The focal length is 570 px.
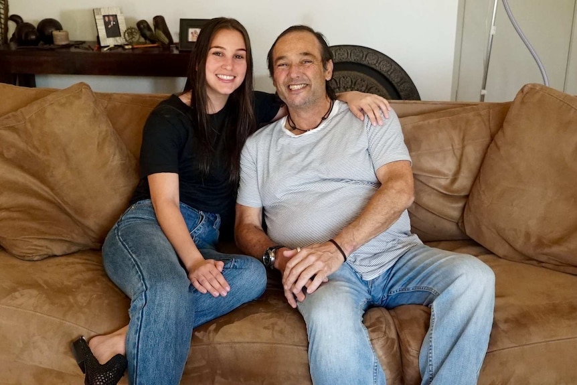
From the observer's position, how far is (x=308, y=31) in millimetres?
1888

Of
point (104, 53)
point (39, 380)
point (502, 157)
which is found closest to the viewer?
point (39, 380)

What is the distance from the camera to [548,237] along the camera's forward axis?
173 cm

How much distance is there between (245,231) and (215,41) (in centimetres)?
60

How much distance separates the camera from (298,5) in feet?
10.8

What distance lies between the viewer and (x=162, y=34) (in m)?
3.15

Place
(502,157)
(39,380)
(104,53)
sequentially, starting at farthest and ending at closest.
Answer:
(104,53), (502,157), (39,380)

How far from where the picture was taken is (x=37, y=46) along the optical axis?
3109 mm

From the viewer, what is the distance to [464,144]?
1.95 m

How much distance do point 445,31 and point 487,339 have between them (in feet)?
7.74

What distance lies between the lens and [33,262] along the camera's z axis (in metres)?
1.71

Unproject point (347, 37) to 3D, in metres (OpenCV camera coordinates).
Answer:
(0.34, -0.91, 3.34)

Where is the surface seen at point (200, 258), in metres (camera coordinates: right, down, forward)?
(-0.25, 0.18, 1.60)

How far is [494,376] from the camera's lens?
1436 millimetres

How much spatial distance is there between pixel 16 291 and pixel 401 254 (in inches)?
42.8

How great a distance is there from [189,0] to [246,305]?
227cm

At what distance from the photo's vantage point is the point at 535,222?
175cm

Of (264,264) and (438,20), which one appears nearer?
(264,264)

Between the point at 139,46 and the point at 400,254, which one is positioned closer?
the point at 400,254

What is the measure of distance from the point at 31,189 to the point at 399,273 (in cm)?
116

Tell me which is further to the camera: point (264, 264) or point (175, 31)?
point (175, 31)

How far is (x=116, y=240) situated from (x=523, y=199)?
1.24 metres

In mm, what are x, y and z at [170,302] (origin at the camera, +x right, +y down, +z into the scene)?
(-290, 271, 1396)
